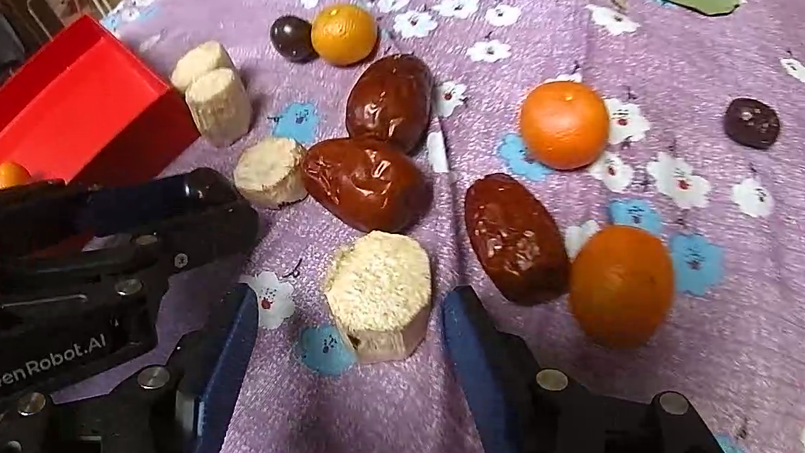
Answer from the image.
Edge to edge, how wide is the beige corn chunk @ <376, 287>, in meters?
0.030 meters.
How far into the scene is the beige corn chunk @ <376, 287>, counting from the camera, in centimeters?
11.9 centimeters.
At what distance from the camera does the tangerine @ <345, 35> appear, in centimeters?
20.4 centimeters.
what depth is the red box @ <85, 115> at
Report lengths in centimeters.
27.8 centimeters.
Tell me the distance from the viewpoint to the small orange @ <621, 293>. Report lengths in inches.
3.7 inches.
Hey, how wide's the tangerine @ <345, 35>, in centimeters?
3.3 centimeters.
